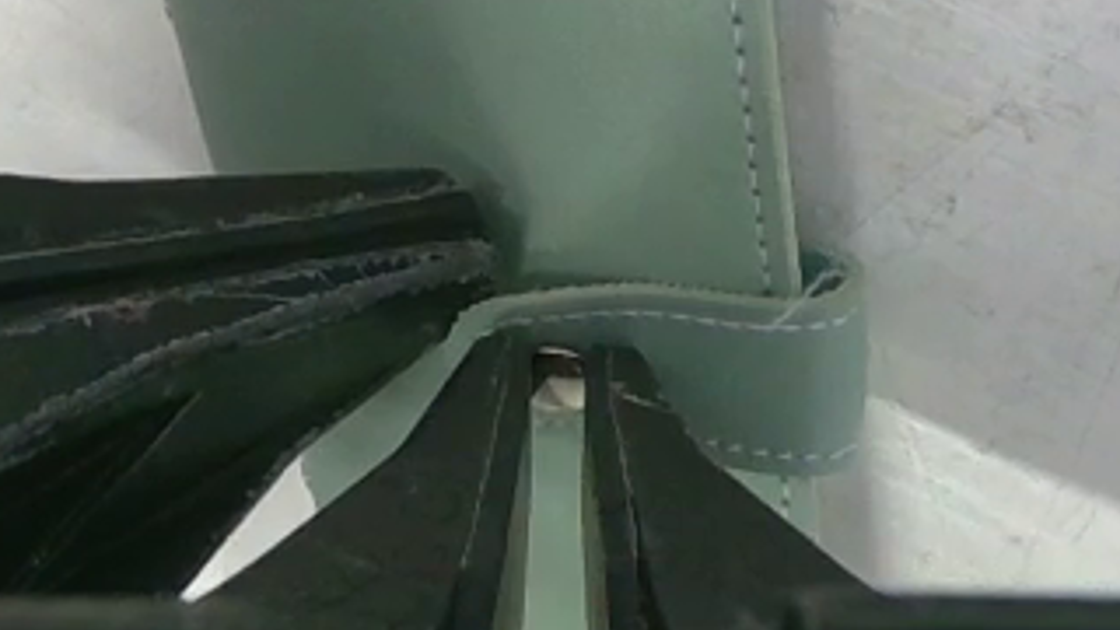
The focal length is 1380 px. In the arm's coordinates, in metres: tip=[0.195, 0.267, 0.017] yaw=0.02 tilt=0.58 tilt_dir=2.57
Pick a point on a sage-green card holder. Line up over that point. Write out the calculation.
Sage-green card holder: at (547, 33)
Going straight down, the gripper lands at: (633, 282)
Error right in the picture ≈ -0.005 m
Error up in the picture ≈ 0.035 m
Picture right, in the arm's axes = (cos(yaw), sin(yaw)) = (cos(0.02), sin(0.02)) = (1.000, 0.020)
Picture up, in the arm's axes = (-sin(yaw), cos(yaw)) = (-0.020, 1.000)
Move = error right × picture right + error up × picture up = -0.005 × (1.000, 0.020) + 0.035 × (-0.020, 1.000) = (-0.006, 0.035) m
New position = tip + move = (0.195, 0.267) + (-0.006, 0.035) = (0.189, 0.302) m
Length of the move = √((-0.006)² + 0.035²) = 0.036 m
Lined up to begin with (within 0.02 m)? 0.036 ≥ 0.02, so no
